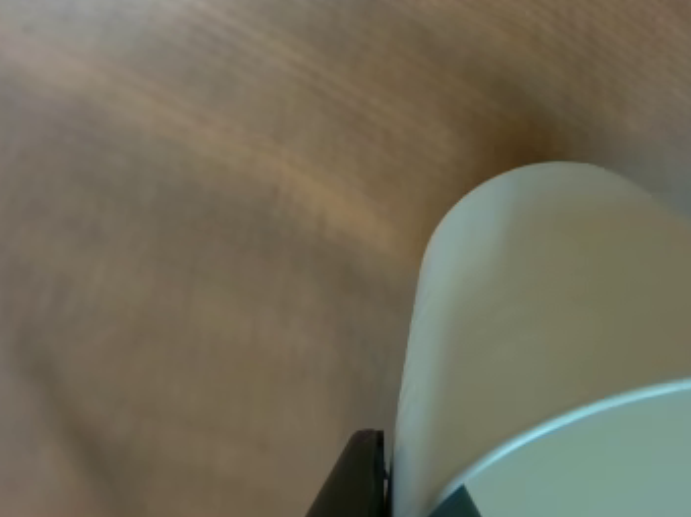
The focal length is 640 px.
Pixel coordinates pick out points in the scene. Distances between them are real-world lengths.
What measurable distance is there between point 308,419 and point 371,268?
49 mm

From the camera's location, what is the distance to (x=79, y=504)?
0.190 meters

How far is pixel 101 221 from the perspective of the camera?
0.506 feet

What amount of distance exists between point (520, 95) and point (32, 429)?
6.01 inches

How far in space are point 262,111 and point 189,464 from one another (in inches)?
4.04

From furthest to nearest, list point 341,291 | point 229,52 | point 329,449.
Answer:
1. point 329,449
2. point 341,291
3. point 229,52

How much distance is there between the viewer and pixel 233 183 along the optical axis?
0.493 ft

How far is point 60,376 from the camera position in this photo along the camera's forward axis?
0.172 m

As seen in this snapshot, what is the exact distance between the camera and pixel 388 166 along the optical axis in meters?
0.148

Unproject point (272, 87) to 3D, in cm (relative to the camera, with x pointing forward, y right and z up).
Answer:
(14.1, -1.6, 3.8)

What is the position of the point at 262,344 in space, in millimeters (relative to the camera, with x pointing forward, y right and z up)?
(168, -21, -22)

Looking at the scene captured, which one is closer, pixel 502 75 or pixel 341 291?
pixel 502 75

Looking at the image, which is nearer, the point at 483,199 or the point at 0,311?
the point at 483,199

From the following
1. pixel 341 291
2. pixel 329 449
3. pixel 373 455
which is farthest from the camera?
pixel 329 449

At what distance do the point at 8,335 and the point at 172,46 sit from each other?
0.085 meters

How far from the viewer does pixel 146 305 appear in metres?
0.164

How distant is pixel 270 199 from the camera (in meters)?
0.152

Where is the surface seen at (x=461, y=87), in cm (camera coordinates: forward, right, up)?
(14.1, 2.6, 3.8)

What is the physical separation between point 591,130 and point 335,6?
6.5 centimetres

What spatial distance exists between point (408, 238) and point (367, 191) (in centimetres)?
1.6

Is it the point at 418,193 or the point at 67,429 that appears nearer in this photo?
the point at 418,193

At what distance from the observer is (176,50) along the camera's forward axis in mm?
138

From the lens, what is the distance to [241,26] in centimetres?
13.6
